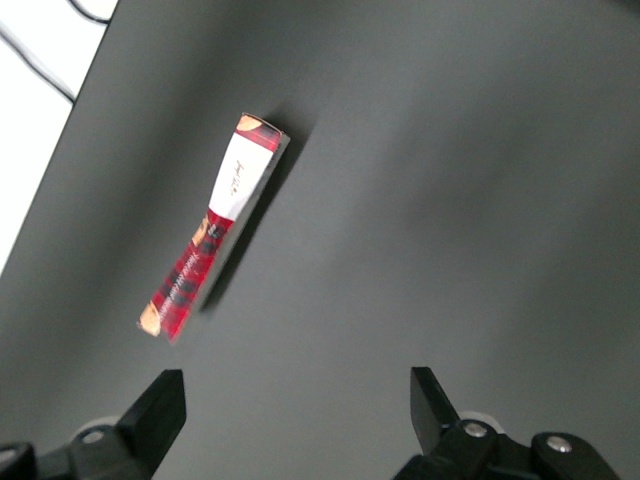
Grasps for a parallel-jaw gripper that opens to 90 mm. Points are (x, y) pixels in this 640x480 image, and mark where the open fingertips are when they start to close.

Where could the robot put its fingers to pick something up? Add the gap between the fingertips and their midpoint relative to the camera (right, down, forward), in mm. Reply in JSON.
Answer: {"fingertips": [[196, 220], [239, 244]], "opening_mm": 49, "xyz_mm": [-104, -13, 385]}

